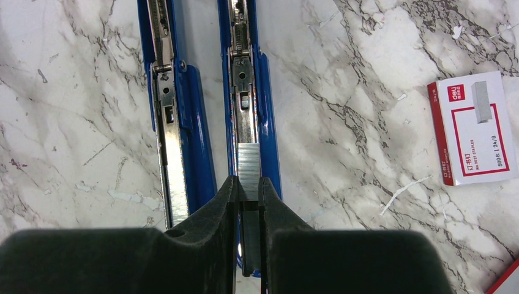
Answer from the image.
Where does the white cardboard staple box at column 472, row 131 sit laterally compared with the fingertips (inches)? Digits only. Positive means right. 5.5
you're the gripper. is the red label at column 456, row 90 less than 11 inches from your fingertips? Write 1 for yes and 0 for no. 1
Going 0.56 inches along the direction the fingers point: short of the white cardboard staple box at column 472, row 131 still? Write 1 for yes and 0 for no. 1
